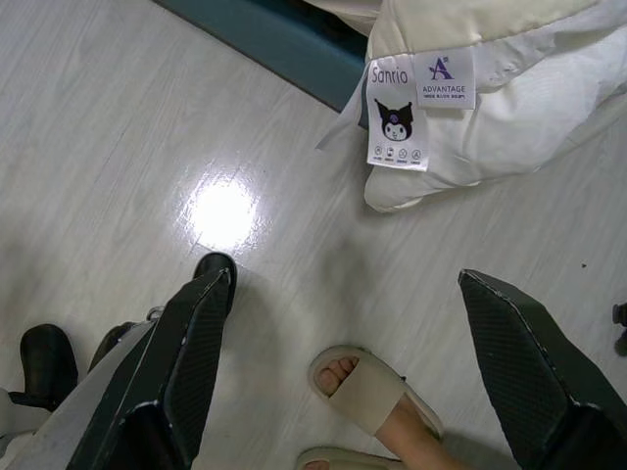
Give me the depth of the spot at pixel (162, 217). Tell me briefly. Looking through the camera, the spot at pixel (162, 217) is about 65.6 cm away.
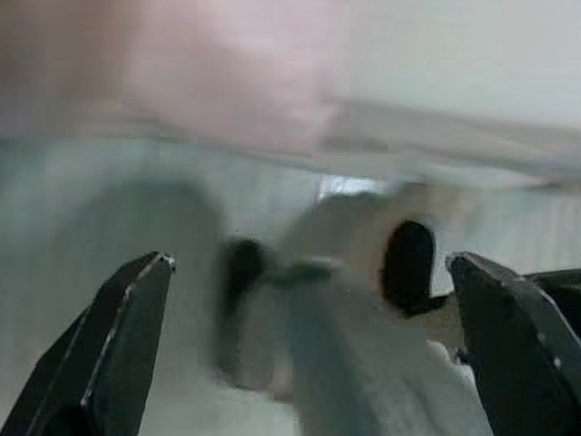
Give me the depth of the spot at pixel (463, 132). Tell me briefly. Looking through the camera, the spot at pixel (463, 132) is about 26.2 cm away.
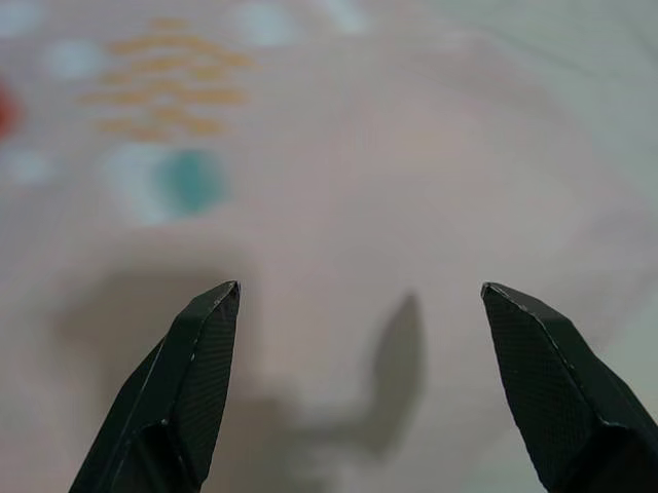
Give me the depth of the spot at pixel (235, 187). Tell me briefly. Looking through the camera, the spot at pixel (235, 187) is about 17.0 cm away.
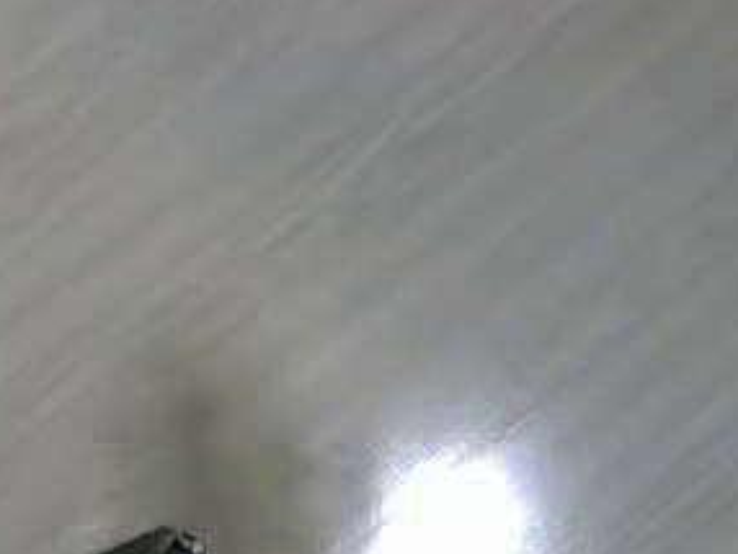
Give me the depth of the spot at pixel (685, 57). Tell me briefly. Looking through the camera, the spot at pixel (685, 57) is about 68.5 cm away.
